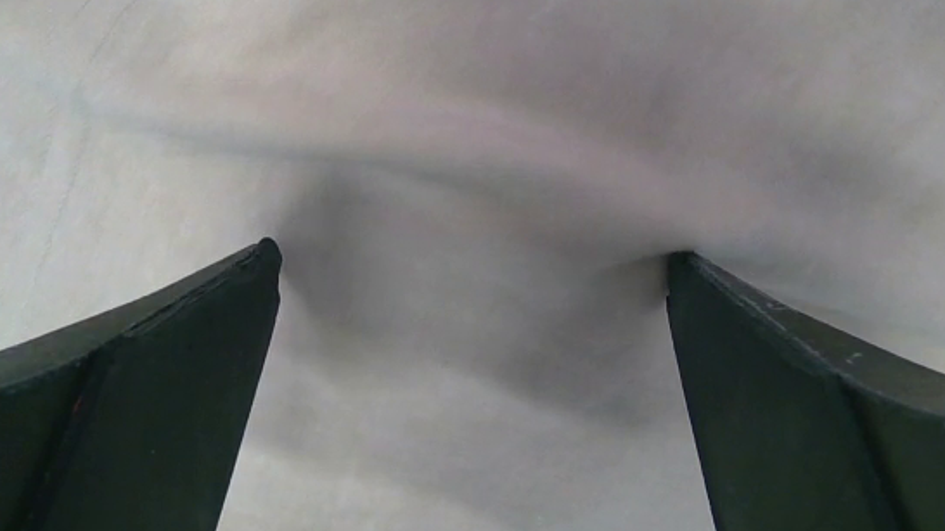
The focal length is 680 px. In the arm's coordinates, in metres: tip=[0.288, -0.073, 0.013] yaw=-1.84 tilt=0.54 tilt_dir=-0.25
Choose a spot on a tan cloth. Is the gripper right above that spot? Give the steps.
Tan cloth: pixel (487, 35)
Where the gripper would land: (472, 251)
Offset right in the picture ≈ 0.003 m
Offset up in the picture ≈ 0.049 m
Picture right, in the arm's axes = (cos(yaw), sin(yaw)) = (cos(-1.84), sin(-1.84)) = (-0.266, -0.964)
Picture up, in the arm's axes = (-sin(yaw), cos(yaw)) = (0.964, -0.266)
Move = offset right · picture right + offset up · picture up = 0.003 · (-0.266, -0.964) + 0.049 · (0.964, -0.266) = (0.046, -0.016) m
Target = tip + move = (0.288, -0.073) + (0.046, -0.016) = (0.334, -0.089) m
Length of the move = √(0.046² + (-0.016)²) = 0.049 m
Lined up (within 0.02 m)? 0.049 ≥ 0.02, so no
